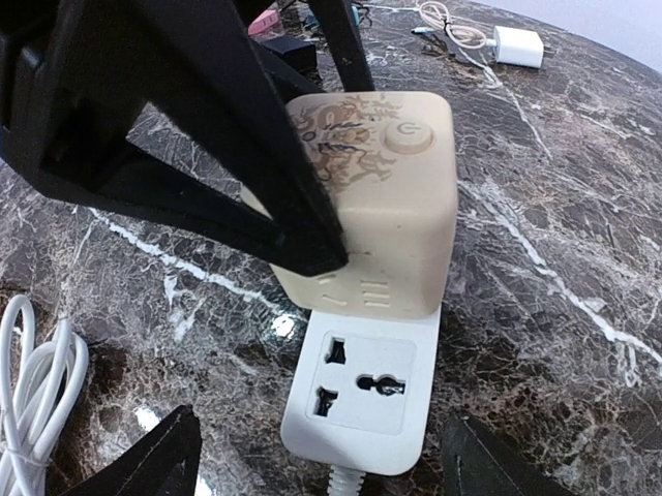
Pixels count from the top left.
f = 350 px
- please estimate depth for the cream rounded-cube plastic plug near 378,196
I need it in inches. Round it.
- It's about 3 inches away.
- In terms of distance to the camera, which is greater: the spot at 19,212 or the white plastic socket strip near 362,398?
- I'd go with the spot at 19,212.
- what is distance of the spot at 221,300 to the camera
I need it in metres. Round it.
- Close to 0.18 metres.
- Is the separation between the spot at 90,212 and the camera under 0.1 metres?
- No.
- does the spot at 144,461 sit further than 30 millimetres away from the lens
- Yes.
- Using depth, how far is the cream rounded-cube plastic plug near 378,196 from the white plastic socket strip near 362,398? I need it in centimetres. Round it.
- Approximately 7 centimetres.
